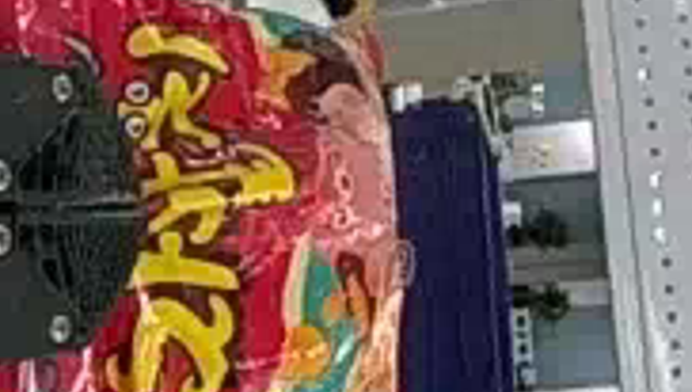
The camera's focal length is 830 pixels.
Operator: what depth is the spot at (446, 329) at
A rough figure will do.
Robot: roughly 1.3 meters
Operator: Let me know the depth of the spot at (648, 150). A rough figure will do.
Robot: roughly 0.5 meters
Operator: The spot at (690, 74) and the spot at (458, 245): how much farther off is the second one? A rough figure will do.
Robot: roughly 0.8 meters
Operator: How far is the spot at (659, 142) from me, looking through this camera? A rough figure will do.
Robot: roughly 0.5 meters
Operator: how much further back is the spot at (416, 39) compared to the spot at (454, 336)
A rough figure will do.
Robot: roughly 1.2 meters
